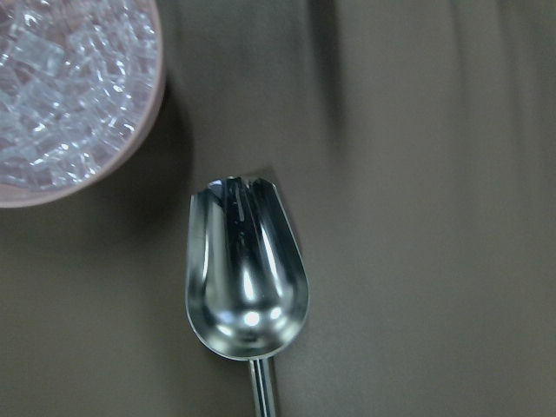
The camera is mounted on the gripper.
* **the spot at x=135, y=103 camera distance:** 0.291 m
* **distance camera to the spot at x=61, y=92:** 0.296 m
* **the spot at x=261, y=371 depth from viewpoint:** 0.312 m
* **depth at the spot at x=444, y=74:** 0.348 m
* **d(the spot at x=444, y=74, the spot at x=215, y=109):** 0.200 m
* **the spot at x=261, y=371–the spot at x=426, y=33 distance:** 0.314 m
* **lens-to-spot at x=193, y=142 distance:** 0.350 m
